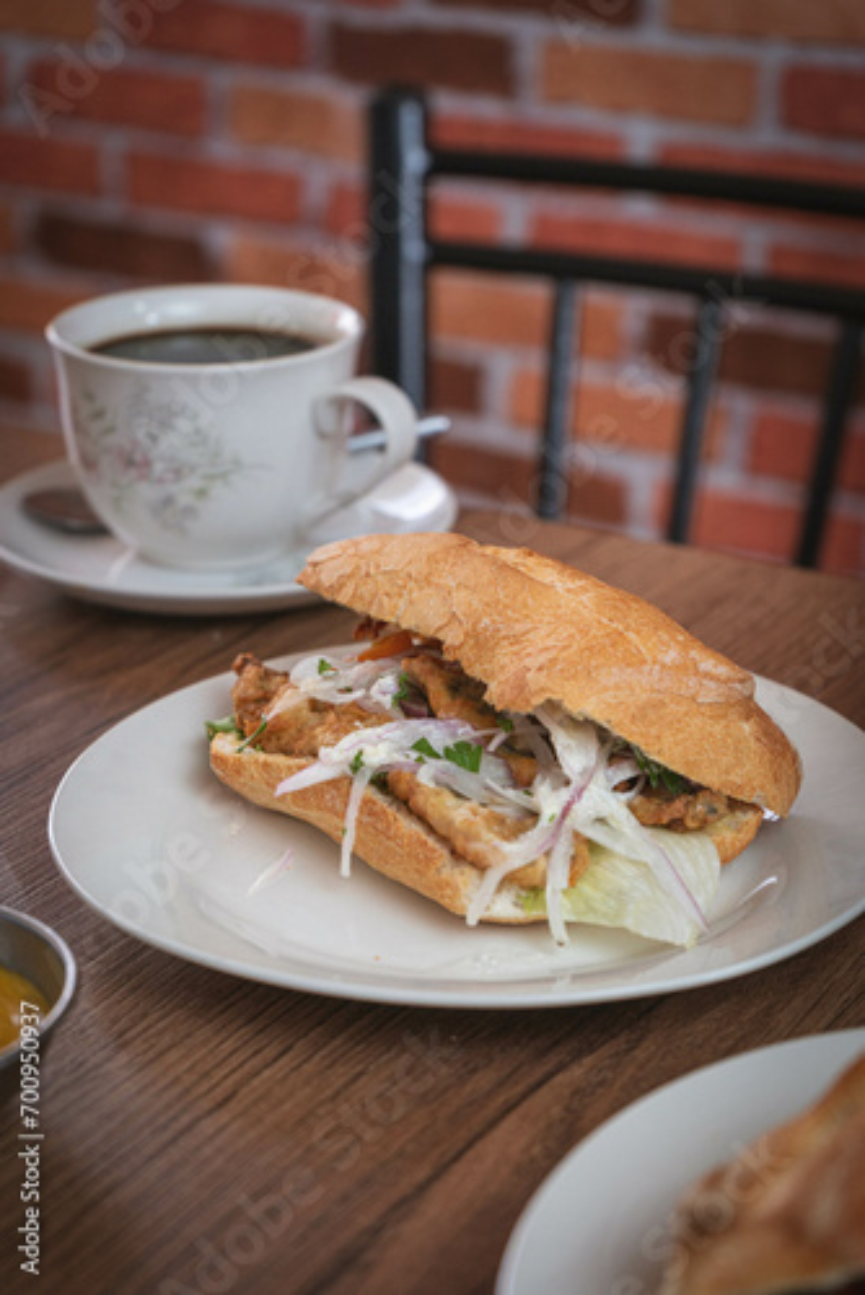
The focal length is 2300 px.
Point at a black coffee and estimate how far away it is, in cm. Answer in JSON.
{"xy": [205, 345], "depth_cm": 82.1}
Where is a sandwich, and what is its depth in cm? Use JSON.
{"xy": [511, 742], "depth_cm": 62.9}
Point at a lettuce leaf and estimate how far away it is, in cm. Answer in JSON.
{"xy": [640, 889], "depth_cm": 57.5}
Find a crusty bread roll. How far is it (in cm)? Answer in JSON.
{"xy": [521, 674], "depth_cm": 60.0}
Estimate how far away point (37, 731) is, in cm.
68.2
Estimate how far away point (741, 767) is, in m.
0.602
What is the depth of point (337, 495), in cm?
80.1
